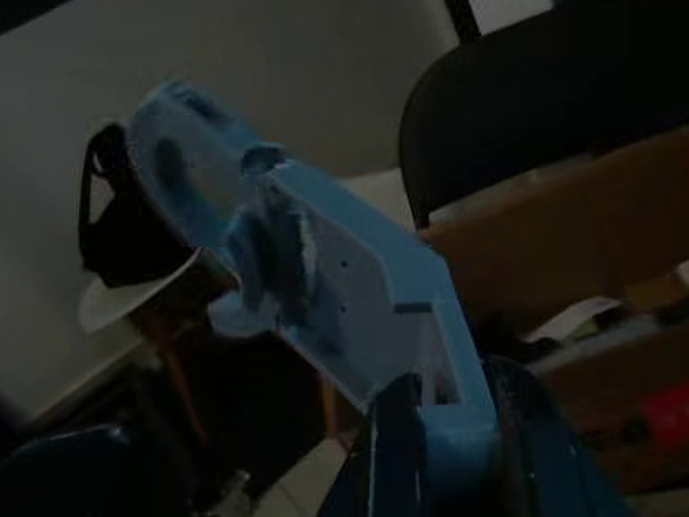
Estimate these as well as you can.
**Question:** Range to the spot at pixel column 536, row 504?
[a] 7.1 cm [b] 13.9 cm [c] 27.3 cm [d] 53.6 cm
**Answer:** a

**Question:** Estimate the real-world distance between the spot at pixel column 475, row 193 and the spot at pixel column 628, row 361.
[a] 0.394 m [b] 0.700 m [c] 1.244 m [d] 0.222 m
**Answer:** a

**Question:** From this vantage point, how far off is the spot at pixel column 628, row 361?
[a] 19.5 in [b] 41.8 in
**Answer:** a

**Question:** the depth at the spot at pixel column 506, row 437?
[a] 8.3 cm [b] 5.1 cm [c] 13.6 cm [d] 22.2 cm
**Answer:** a

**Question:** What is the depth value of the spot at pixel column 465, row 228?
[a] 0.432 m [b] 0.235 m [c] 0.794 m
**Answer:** c

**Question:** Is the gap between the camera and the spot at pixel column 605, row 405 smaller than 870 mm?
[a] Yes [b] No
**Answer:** a

